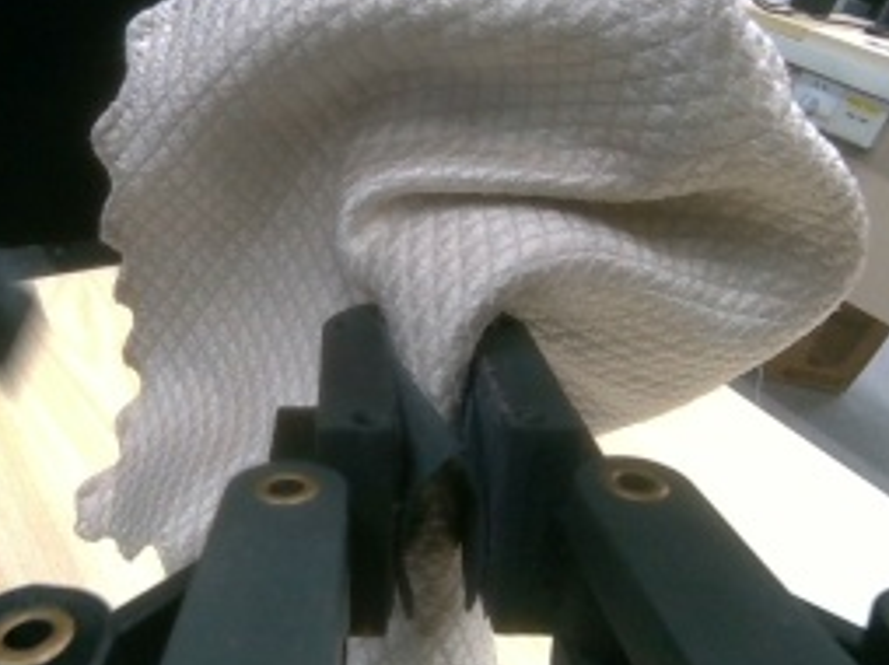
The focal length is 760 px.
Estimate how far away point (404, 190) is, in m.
0.101
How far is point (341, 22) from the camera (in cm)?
9.7
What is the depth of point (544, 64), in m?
0.092
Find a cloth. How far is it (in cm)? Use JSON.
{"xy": [484, 159], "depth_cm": 9.8}
